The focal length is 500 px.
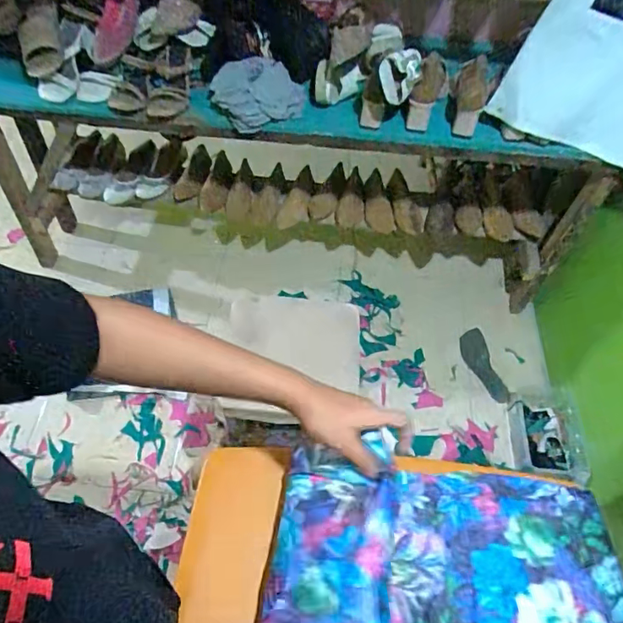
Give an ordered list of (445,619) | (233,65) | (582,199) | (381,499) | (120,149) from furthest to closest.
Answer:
(120,149), (582,199), (233,65), (445,619), (381,499)

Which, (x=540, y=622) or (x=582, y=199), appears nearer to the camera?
(x=540, y=622)

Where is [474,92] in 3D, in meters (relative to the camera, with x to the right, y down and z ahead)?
(0.355, -0.477, 1.153)

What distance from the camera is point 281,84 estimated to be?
1.096 metres

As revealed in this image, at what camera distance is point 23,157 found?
4.450ft

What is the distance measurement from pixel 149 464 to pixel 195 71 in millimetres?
974

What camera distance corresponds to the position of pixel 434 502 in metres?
0.566

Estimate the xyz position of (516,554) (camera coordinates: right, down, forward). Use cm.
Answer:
(22.6, 26.8, 54.9)

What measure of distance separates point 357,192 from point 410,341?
48.4cm

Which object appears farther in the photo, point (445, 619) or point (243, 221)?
point (243, 221)

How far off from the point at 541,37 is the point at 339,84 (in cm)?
39.1

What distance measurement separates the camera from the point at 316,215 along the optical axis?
5.268ft

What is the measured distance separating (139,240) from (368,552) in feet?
5.463

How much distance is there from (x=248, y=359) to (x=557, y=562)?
0.413 meters

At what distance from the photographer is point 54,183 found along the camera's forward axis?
4.850 feet

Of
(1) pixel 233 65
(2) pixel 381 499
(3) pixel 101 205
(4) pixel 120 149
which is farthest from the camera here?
(3) pixel 101 205

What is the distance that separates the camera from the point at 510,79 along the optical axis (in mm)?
1102

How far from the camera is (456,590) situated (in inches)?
20.43

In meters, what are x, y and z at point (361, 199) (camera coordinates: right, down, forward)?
(0.151, -0.342, 1.587)

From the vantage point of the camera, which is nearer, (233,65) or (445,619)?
(445,619)

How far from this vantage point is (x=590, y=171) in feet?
3.958

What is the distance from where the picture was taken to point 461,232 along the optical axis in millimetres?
1619

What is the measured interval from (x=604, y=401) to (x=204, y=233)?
4.401ft
